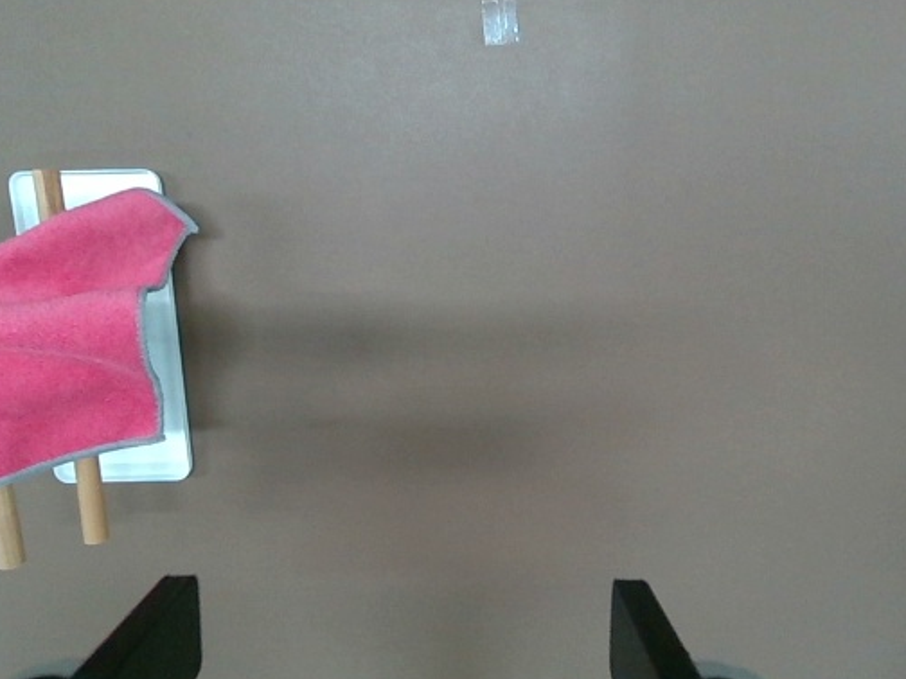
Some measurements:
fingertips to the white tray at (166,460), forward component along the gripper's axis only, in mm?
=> About 378 mm.
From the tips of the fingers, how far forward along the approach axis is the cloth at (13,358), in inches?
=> Something like 9.1 in.
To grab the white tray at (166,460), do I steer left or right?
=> Left.
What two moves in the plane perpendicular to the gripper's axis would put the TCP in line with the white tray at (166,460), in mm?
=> It's 217 mm to the left and 75 mm down in the gripper's frame.
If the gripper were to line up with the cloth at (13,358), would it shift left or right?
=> Left, no doubt.
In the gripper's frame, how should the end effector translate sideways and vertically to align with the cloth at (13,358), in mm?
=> Aligning the claw with the cloth at (13,358) in the gripper's frame takes 239 mm to the left and 26 mm up.
